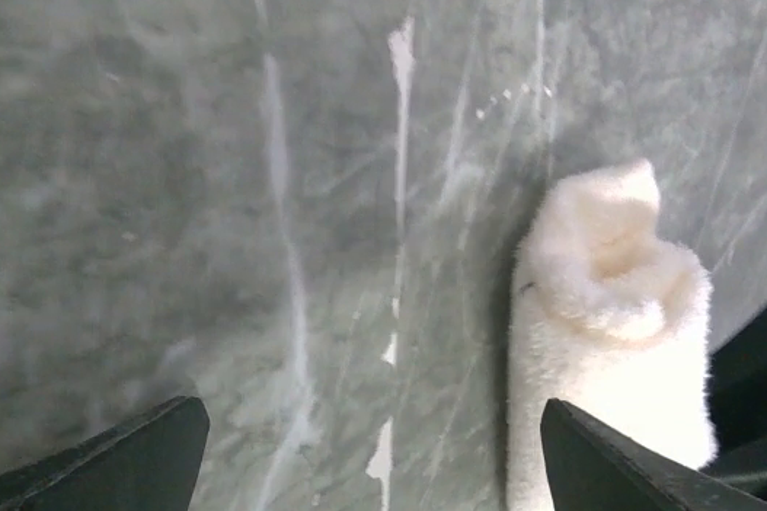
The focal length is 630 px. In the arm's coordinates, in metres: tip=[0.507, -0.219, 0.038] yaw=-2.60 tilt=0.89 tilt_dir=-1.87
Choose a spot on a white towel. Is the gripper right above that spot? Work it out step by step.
White towel: pixel (610, 290)
Going straight down, the gripper lands at: (295, 370)
Gap right in the image ≈ 0.093 m
Gap up in the image ≈ 0.014 m
Image right, in the arm's axes = (cos(yaw), sin(yaw)) = (cos(-2.60), sin(-2.60)) = (-0.857, -0.516)
Image up, in the arm's axes = (-sin(yaw), cos(yaw)) = (0.516, -0.857)
Move = gap right × image right + gap up × image up = 0.093 × (-0.857, -0.516) + 0.014 × (0.516, -0.857) = (-0.072, -0.060) m
Goal = tip + move = (0.507, -0.219) + (-0.072, -0.060) = (0.435, -0.279) m
Length of the move = √((-0.072)² + (-0.060)²) = 0.094 m
Lined up (within 0.02 m)? 0.094 ≥ 0.02, so no
